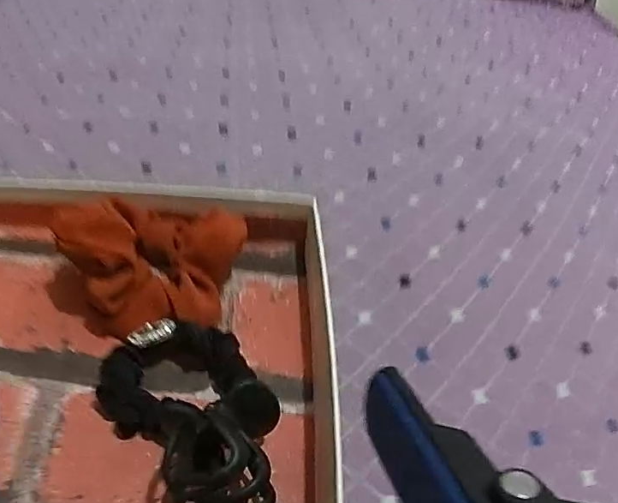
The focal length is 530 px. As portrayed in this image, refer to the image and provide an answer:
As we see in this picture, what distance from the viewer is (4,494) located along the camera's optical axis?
6.85 inches

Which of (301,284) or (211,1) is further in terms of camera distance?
(211,1)

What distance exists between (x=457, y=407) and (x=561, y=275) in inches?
5.33

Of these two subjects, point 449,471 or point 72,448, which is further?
point 72,448

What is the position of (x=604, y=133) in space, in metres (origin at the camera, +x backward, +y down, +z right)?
(-0.496, -0.118, 0.326)

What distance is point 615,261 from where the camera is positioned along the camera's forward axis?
0.34 meters

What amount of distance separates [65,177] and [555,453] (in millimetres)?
344

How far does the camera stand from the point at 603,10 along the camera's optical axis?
3.073 feet

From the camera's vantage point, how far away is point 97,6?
24.99 inches

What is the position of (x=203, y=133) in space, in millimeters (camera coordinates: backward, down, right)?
(-392, -90, -79)

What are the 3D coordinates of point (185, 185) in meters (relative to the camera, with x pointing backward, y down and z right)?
(-0.342, -0.044, -0.081)

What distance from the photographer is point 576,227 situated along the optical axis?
36.2 centimetres

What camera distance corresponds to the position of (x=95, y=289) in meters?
0.23

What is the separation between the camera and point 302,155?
0.39m

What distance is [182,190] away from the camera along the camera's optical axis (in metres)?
0.29

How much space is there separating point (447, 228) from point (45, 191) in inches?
9.92

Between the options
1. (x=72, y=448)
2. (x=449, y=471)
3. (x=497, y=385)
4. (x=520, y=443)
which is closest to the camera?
(x=449, y=471)

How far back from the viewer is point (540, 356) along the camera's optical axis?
271 mm

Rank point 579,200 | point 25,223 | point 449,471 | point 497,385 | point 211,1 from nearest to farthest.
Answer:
1. point 449,471
2. point 497,385
3. point 25,223
4. point 579,200
5. point 211,1

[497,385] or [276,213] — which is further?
[276,213]

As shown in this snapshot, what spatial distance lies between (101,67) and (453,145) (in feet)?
1.12

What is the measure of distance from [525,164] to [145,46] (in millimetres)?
401

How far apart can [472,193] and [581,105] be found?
286mm
